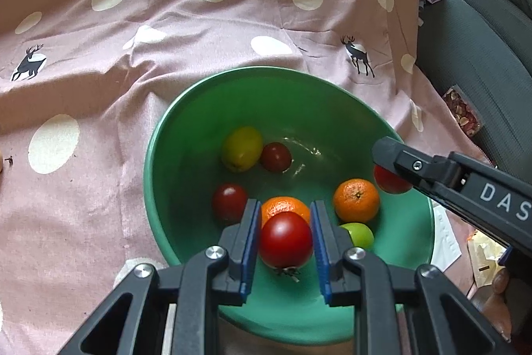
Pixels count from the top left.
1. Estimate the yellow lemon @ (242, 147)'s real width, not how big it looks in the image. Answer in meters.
0.035 meters
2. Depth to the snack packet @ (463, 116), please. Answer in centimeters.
45.5 centimeters
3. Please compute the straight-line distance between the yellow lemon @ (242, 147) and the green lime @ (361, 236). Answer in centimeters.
12.1 centimeters
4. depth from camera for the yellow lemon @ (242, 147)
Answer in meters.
0.198 meters
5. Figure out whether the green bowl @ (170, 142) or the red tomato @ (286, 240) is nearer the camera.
the red tomato
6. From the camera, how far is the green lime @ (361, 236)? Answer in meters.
0.180 meters
